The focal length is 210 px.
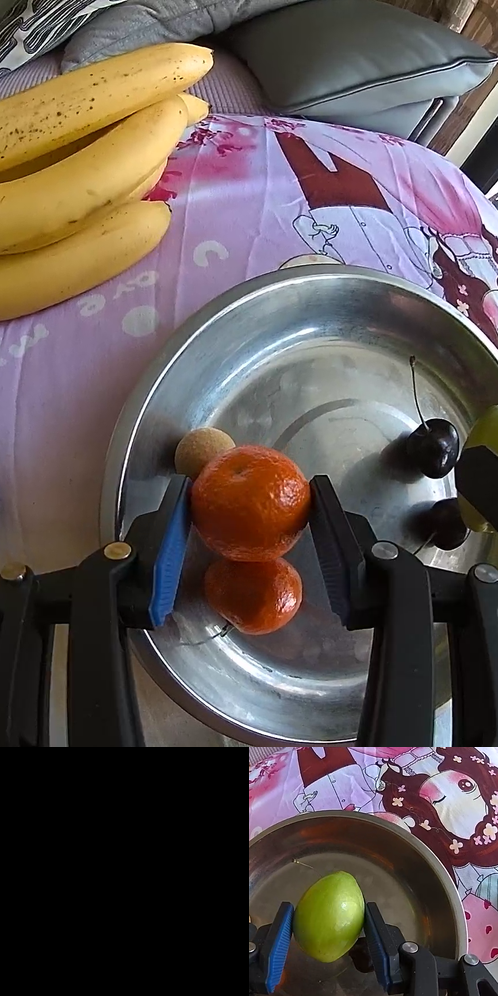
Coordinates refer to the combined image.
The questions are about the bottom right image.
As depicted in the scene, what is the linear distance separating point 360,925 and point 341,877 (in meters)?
0.029

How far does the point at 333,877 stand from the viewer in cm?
11.9

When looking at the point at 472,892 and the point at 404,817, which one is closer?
the point at 472,892

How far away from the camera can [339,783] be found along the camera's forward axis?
25.0cm

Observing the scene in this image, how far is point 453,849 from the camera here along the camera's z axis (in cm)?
18.6

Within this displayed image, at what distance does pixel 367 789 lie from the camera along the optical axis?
23.5 centimetres

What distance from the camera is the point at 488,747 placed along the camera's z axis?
0.237m

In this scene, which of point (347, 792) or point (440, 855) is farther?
point (347, 792)

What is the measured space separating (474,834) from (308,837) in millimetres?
164

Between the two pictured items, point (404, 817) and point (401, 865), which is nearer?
point (401, 865)

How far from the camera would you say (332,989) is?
155mm

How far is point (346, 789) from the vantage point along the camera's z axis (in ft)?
0.792

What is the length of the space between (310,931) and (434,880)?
0.096 metres

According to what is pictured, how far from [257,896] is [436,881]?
0.568 ft

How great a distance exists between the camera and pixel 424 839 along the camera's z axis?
19.5 cm

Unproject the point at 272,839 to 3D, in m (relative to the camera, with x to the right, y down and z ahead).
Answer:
(-0.099, -0.031, 0.190)

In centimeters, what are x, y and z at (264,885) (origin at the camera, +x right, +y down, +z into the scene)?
(-11.3, 1.6, 20.0)
